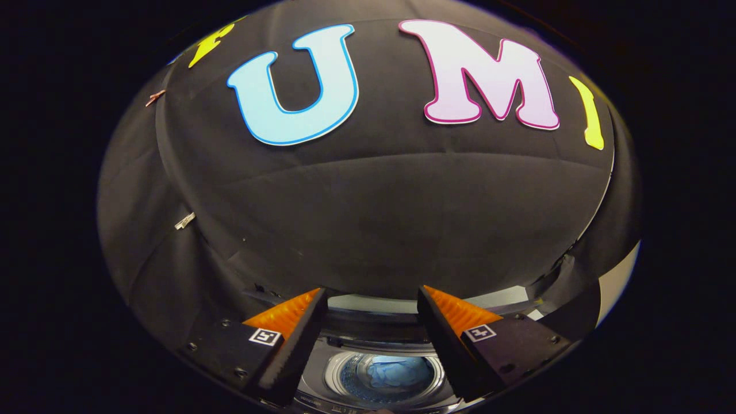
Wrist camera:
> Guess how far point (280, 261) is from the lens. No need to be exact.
0.65 meters
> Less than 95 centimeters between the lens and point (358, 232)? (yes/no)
yes
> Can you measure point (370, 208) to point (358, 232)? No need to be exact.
0.09 meters
